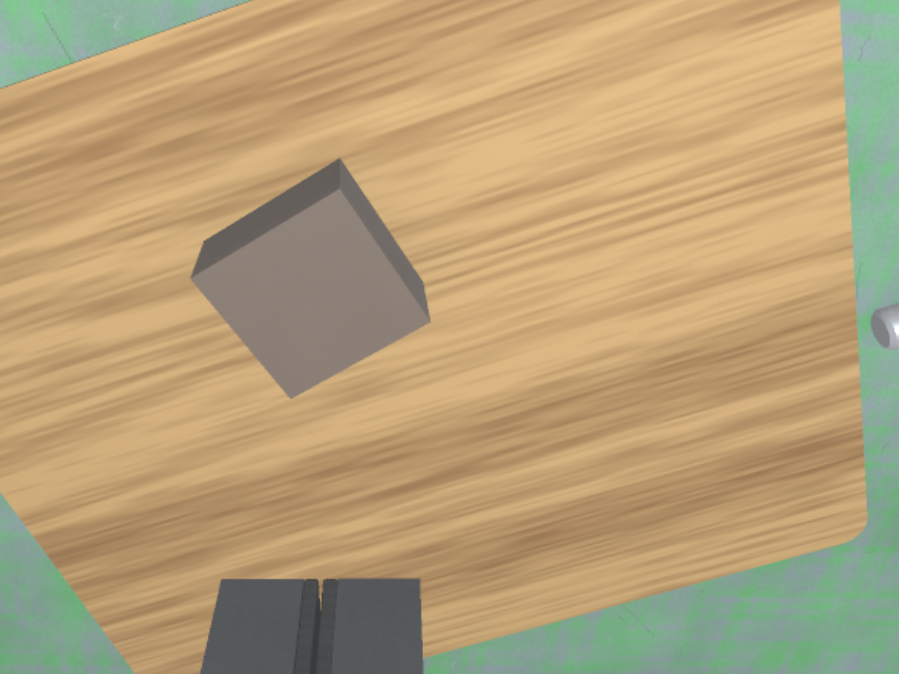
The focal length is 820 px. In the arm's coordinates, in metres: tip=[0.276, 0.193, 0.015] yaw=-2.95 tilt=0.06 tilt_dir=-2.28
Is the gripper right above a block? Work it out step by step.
Block: pixel (313, 281)
Where the gripper would land: (331, 335)
Offset right in the image ≈ -0.004 m
Offset up in the image ≈ 0.015 m
Image right, in the arm's axes = (cos(yaw), sin(yaw)) = (cos(-2.95), sin(-2.95)) = (-0.982, -0.190)
Image up, in the arm's axes = (-sin(yaw), cos(yaw)) = (0.190, -0.982)
Move = offset right × image right + offset up × image up = -0.004 × (-0.982, -0.190) + 0.015 × (0.190, -0.982) = (0.007, -0.014) m
New position = tip + move = (0.276, 0.193) + (0.007, -0.014) = (0.283, 0.179) m
Length of the move = √(0.007² + (-0.014)²) = 0.016 m
Lined up (within 0.02 m)? 0.016 < 0.02, so yes
